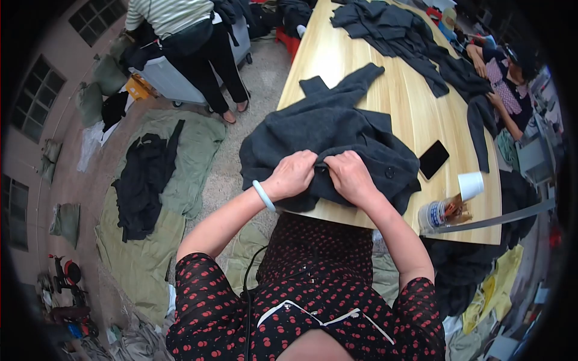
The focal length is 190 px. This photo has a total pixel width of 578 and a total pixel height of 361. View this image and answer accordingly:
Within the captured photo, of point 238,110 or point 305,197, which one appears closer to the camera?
point 305,197

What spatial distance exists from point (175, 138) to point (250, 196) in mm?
1468

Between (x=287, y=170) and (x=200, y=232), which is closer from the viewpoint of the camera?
(x=200, y=232)

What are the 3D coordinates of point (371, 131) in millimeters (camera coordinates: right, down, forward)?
(221, -139, 438)

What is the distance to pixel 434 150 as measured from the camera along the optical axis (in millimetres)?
444

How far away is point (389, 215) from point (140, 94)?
2747mm

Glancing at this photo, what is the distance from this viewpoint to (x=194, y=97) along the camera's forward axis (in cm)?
120.3

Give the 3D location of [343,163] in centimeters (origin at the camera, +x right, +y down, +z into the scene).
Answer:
(10.1, -3.8, 32.3)

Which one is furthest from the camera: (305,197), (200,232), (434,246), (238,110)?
(238,110)

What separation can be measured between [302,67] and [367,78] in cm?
24.0

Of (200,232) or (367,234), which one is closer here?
(200,232)

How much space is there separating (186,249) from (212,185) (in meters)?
1.06

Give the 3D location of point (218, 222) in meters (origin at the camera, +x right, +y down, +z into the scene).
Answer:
(-0.115, 0.062, 0.291)

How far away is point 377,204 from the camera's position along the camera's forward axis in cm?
30.3

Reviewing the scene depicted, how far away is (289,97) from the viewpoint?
1.836ft

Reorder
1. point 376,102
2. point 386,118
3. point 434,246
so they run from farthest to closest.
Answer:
point 434,246, point 376,102, point 386,118

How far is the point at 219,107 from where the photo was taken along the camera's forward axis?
1204 millimetres

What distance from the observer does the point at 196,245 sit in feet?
0.88

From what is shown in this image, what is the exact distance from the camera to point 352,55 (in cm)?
58.7

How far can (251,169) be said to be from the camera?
0.45m

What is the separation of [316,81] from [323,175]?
1.220ft

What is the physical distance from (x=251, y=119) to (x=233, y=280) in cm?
116.9

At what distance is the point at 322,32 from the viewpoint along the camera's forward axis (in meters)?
0.64
